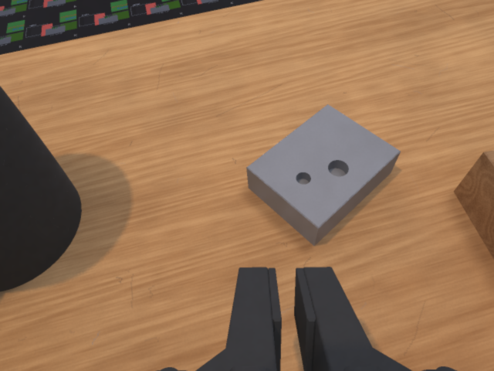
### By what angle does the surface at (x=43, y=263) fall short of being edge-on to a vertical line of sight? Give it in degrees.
3 deg

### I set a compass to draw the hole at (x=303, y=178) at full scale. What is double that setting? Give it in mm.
8 millimeters

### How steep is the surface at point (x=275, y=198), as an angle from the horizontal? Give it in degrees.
90 deg

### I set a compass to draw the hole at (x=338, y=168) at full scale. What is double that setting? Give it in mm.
11 millimeters

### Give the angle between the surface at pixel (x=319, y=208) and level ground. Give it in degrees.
0 deg

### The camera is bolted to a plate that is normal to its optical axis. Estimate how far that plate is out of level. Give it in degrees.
34 deg

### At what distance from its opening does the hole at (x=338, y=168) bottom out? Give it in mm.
7 millimeters

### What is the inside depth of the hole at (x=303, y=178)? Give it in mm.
6 millimeters

